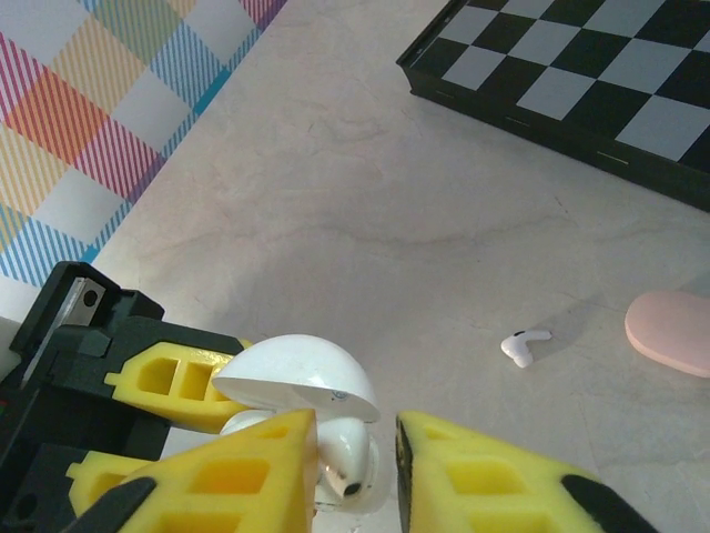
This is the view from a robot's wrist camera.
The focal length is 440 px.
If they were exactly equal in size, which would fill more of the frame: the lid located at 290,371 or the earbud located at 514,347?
The lid.
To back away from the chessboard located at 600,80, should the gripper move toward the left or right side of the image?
Left.
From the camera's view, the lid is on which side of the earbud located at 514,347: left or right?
Left.
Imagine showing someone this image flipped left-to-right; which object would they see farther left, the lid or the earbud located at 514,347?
The earbud.
